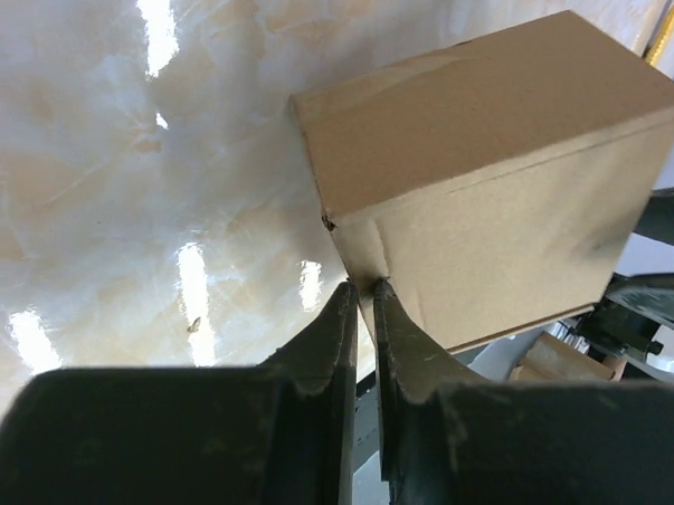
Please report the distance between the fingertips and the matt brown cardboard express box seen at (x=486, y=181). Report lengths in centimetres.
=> 5.6
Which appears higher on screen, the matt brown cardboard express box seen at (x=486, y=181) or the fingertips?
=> the matt brown cardboard express box seen at (x=486, y=181)
